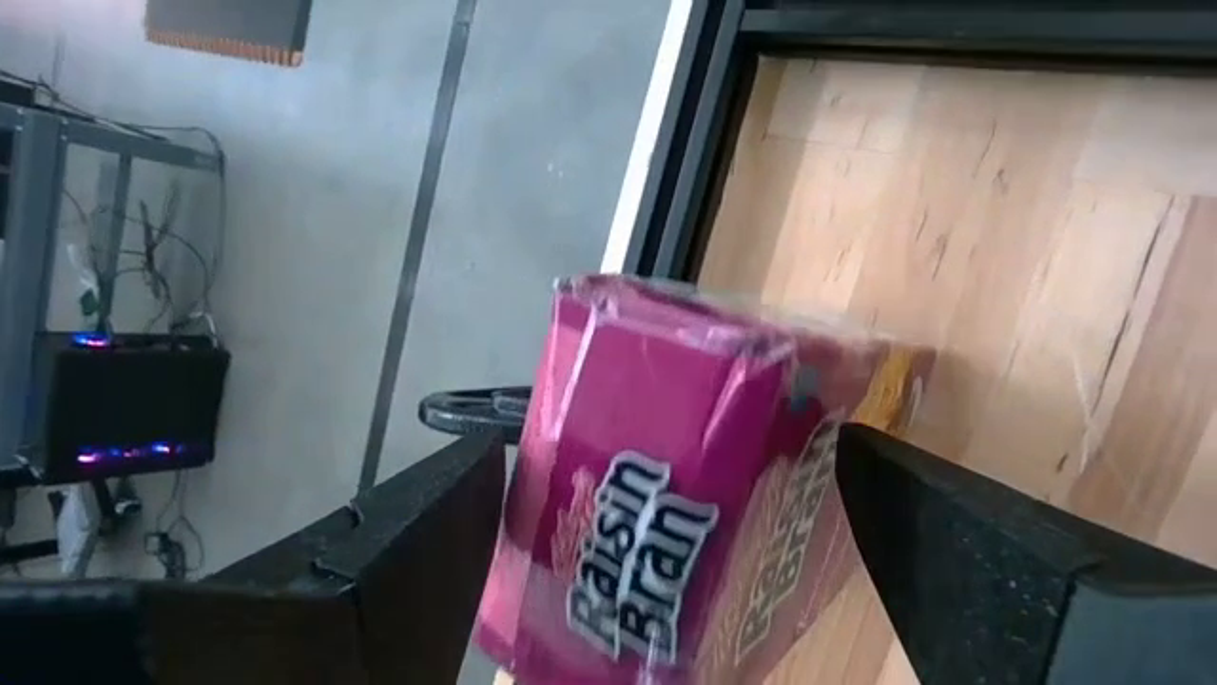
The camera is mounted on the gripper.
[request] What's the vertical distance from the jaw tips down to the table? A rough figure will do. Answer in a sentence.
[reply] I'd estimate 10 cm.
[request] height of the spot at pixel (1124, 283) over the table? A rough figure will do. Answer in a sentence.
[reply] Its height is 0 cm.
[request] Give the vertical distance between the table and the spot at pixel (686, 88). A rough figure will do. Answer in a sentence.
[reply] Its height is 2 cm.
